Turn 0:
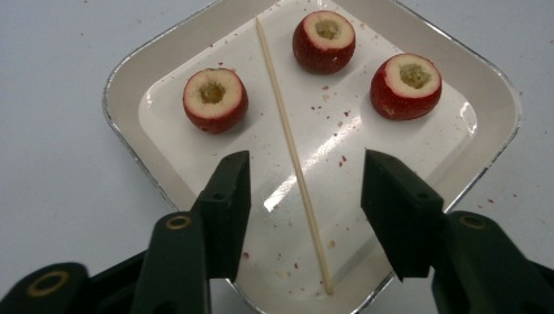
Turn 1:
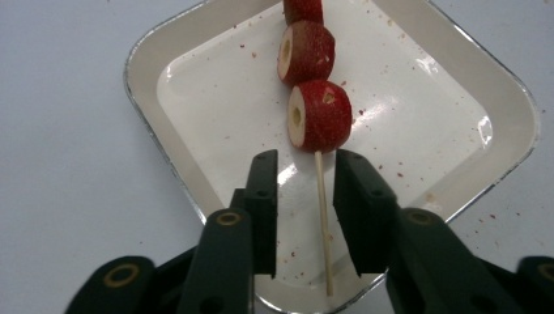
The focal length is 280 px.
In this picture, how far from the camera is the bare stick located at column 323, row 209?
4.7 inches.
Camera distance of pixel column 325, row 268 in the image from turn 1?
4.7 inches.
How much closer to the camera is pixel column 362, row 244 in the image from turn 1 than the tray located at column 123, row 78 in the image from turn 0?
2.4 inches.
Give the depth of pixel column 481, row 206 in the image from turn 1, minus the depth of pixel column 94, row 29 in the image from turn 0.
-1.6 inches.
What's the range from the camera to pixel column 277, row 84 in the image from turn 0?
5.9 inches.
